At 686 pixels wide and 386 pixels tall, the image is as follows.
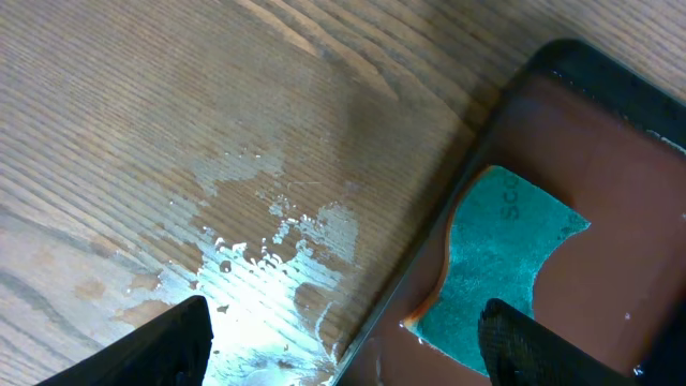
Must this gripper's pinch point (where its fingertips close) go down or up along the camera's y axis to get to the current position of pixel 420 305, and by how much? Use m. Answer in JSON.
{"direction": "down", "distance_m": 0.038}

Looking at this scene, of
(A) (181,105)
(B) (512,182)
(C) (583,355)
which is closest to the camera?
(C) (583,355)

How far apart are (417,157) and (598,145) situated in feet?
0.411

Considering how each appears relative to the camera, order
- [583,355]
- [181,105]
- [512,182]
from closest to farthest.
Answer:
[583,355]
[512,182]
[181,105]

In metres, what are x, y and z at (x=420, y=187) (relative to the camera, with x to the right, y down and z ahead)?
(0.051, -0.004, 0.238)

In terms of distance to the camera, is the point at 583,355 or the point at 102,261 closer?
the point at 583,355

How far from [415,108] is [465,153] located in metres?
0.046

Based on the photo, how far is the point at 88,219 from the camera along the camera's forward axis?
0.236m

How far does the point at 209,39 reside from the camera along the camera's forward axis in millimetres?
233

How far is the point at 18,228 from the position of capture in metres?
0.236

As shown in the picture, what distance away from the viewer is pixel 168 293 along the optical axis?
238mm

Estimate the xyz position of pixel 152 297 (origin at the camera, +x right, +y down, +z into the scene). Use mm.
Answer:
(-133, 72, 238)

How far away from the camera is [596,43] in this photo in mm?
236

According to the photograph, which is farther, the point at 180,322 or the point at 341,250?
the point at 341,250

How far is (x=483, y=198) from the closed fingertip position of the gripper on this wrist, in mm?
144

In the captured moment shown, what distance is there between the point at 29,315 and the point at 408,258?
0.265 metres

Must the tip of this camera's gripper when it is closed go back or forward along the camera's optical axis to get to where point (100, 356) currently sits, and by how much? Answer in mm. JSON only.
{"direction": "back", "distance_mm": 32}

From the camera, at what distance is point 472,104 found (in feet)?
0.776

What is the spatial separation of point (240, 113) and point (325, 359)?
0.179m

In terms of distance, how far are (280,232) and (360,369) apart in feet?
0.361

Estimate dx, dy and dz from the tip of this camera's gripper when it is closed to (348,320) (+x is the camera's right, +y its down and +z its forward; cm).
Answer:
(0.3, 5.4, 14.5)

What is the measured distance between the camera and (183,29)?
0.232 metres

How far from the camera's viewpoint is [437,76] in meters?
0.236

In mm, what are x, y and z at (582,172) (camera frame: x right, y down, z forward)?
(163, -15, 237)

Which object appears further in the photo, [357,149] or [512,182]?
[357,149]

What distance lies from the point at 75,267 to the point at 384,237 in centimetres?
21.3

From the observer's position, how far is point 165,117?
9.22 inches
